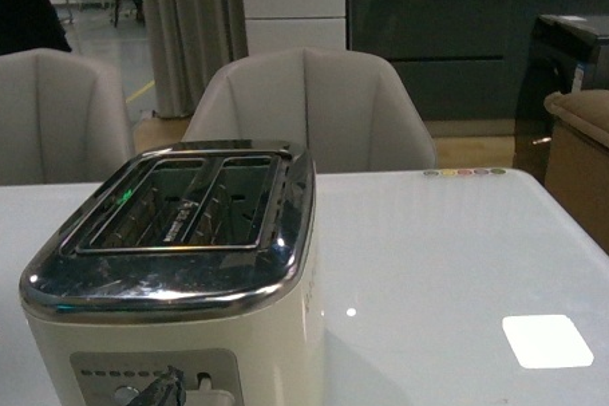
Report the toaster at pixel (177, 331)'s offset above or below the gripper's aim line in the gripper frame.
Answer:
down 8.6 cm
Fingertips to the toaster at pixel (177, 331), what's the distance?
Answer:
17.1 cm
